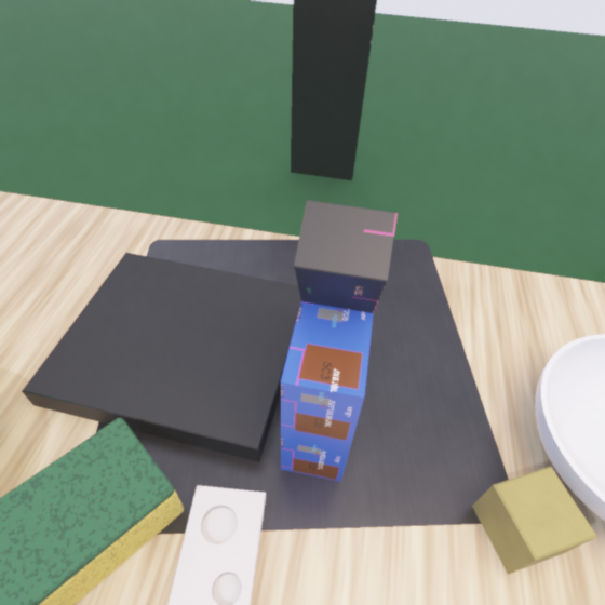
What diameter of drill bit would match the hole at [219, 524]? 2.2 cm
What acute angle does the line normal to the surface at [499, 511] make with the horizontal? 0°
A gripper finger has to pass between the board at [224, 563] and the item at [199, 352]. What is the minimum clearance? 2.2 cm
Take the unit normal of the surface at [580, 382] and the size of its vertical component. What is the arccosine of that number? 42°
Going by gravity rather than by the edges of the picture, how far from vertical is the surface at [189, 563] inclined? 90°
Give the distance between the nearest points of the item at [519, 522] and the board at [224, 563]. 13.2 cm
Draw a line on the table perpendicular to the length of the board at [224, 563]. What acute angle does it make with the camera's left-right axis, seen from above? 3°
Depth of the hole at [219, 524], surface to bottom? 0.6 cm
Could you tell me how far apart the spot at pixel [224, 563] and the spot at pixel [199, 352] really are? 13.9 cm
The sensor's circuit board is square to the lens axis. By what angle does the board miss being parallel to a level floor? 42°
